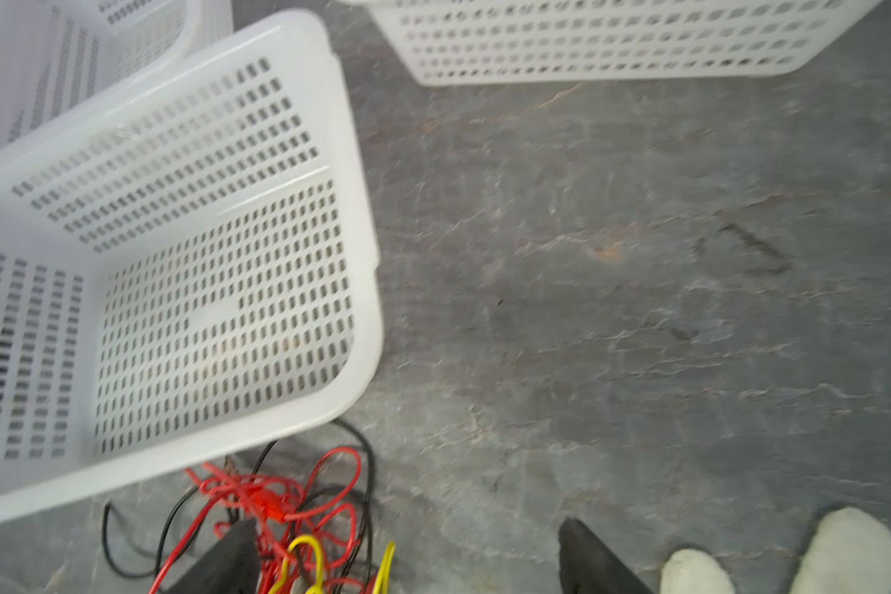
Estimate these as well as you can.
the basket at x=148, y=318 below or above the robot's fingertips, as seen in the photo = Above
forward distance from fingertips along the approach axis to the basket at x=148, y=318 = 0.254 m
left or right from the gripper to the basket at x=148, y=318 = Left
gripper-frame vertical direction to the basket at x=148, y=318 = Down
